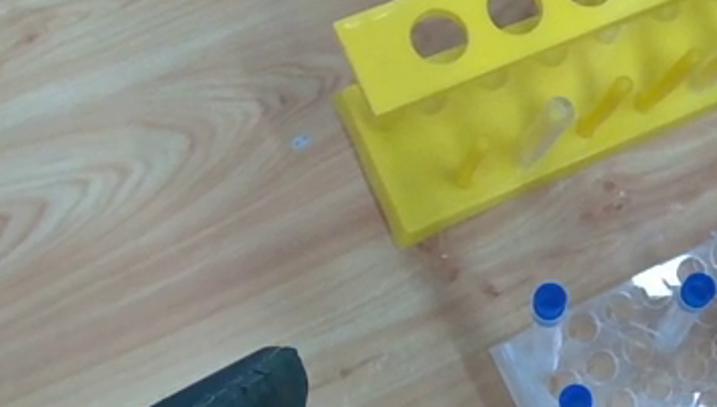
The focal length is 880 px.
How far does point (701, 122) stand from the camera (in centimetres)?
42.0

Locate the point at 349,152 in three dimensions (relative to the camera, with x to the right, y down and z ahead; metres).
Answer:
(-0.002, -0.023, 0.420)

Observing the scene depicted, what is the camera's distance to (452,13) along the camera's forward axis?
1.103ft

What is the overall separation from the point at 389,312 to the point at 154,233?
0.109 metres

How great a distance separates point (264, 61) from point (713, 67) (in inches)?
8.16

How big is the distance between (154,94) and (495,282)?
0.175m

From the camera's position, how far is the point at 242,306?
0.408 metres

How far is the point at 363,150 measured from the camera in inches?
16.16

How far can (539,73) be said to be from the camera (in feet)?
1.349

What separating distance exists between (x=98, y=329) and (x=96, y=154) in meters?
0.077

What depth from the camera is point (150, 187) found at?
418 millimetres

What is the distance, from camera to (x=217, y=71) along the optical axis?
0.428 meters

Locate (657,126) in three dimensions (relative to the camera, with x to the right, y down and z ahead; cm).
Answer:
(14.4, -3.8, 40.7)

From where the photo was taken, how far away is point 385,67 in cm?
33.3

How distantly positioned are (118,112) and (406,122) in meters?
0.127

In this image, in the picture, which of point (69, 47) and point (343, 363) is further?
point (69, 47)

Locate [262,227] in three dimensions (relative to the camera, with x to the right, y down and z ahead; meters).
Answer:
(-0.041, 0.012, 0.414)

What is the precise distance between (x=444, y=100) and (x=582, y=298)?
0.372 feet

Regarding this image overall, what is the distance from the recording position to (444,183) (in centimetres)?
40.3
